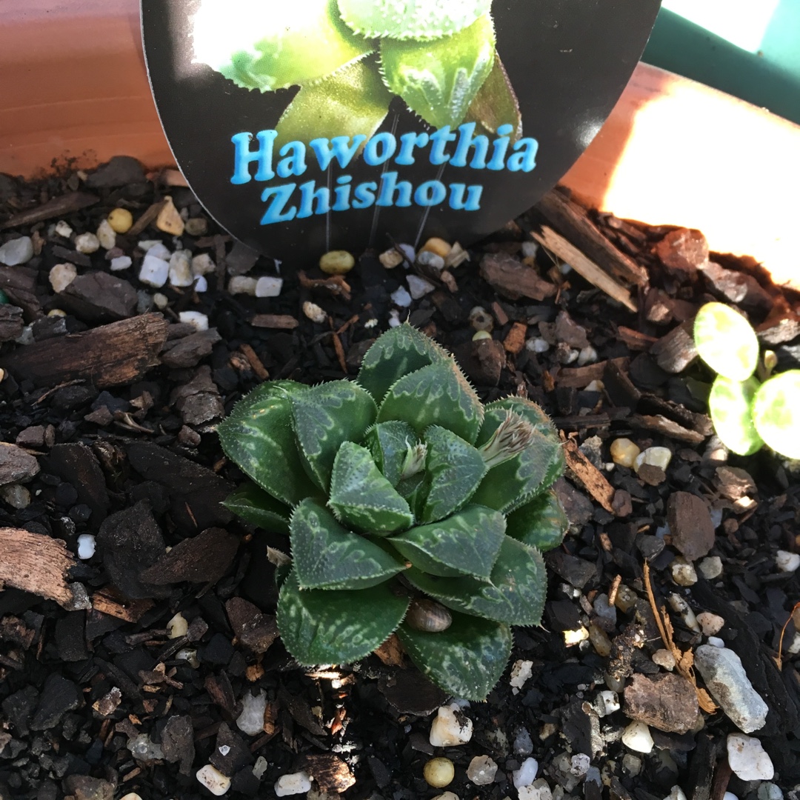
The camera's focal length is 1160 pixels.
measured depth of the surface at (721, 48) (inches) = 9
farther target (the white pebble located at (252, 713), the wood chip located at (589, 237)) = wood chip
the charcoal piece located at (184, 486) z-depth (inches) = 7
